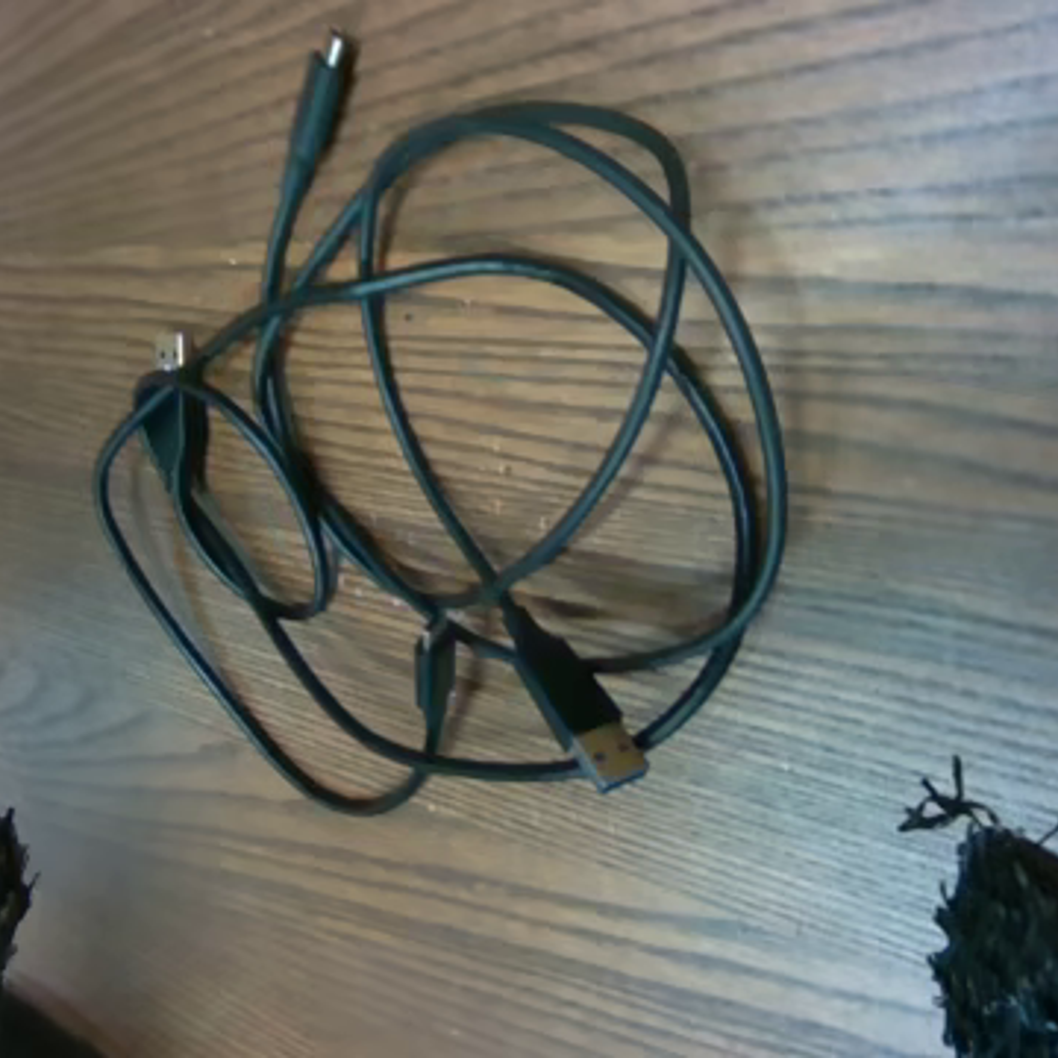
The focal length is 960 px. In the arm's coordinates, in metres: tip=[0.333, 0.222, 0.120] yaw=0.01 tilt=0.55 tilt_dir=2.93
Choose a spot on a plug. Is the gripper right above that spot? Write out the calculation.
Plug: pixel (577, 706)
Where the gripper would land: (789, 558)
Offset right in the image: about -0.039 m
Offset up in the image: about -0.039 m
Image right, in the arm's axes = (cos(yaw), sin(yaw)) = (cos(0.01), sin(0.01)) = (1.000, 0.010)
Image up, in the arm's axes = (-sin(yaw), cos(yaw)) = (-0.010, 1.000)
Move = offset right * image right + offset up * image up = -0.039 * (1.000, 0.010) + (-0.039) * (-0.010, 1.000) = (-0.039, -0.039) m
Goal = tip + move = (0.333, 0.222) + (-0.039, -0.039) = (0.294, 0.183) m
Distance to move = sqrt((-0.039)^2 + (-0.039)^2) = 0.055 m
Lined up (within 0.02 m)? 0.055 >= 0.02, so no
